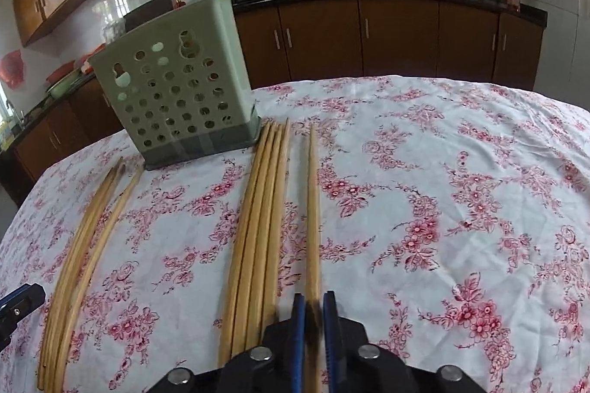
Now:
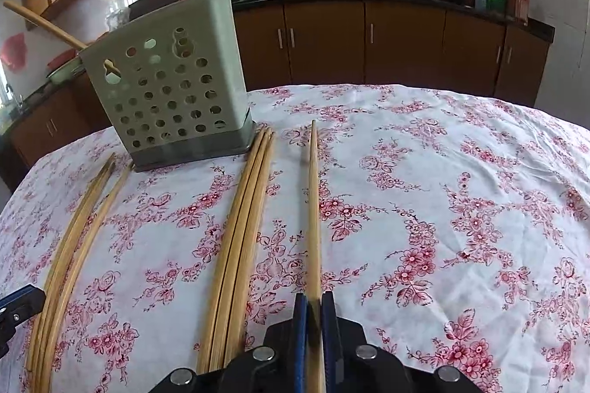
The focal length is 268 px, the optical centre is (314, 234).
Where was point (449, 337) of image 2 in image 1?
[457, 299]
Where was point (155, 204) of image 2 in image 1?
[169, 197]
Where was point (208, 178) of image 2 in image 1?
[220, 170]
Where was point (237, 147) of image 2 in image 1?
[245, 140]
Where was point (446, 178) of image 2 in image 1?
[445, 157]
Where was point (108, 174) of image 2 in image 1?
[119, 175]
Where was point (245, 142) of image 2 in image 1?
[252, 135]
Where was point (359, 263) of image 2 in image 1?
[367, 235]
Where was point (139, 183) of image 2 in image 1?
[152, 180]
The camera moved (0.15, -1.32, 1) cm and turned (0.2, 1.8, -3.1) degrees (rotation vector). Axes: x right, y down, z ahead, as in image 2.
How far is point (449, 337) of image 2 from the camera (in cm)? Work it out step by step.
Same point in image 1: (457, 299)
Lens distortion: too large to triangulate
Depth by eye ~ 11.3 cm
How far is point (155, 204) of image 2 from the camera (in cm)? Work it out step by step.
Same point in image 1: (169, 197)
Lens distortion: too large to triangulate
Depth by eye ~ 18.8 cm
